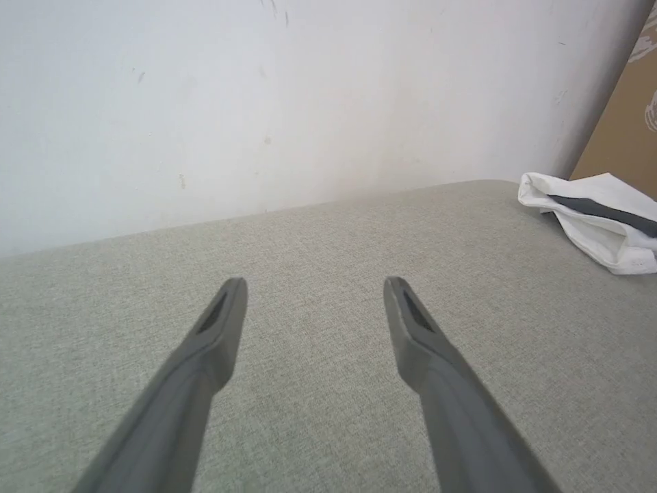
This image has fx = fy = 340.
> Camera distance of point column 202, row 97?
About 41.7 cm
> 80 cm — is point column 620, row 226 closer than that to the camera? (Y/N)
Y
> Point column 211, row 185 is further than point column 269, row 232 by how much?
About 15.7 cm
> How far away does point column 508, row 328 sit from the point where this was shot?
About 23.6 cm
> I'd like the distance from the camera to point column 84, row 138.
About 37.7 cm
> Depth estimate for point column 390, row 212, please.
About 40.0 cm
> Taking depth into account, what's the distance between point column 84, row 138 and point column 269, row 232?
About 25.6 cm
